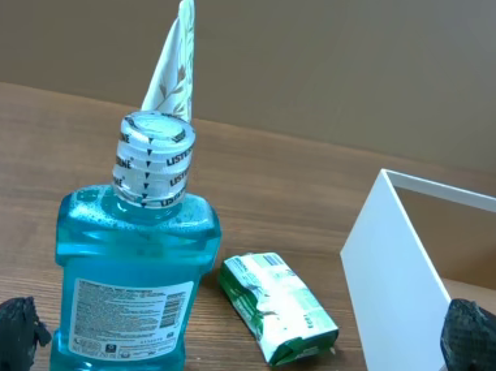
Q: Could you tell me the width of the green packet at (294,329)?
[A] 5 cm
[B] 31 cm
[C] 17 cm
[D] 10 cm
A: [A] 5 cm
Q: The length of the green packet at (294,329) is what?
[A] 6 cm
[B] 4 cm
[C] 2 cm
[D] 9 cm
A: [D] 9 cm
Q: How far would I have to move to get from the blue mouthwash bottle at (138,236) to the green packet at (294,329) in a straight line?
[A] 9 cm
[B] 15 cm
A: [B] 15 cm
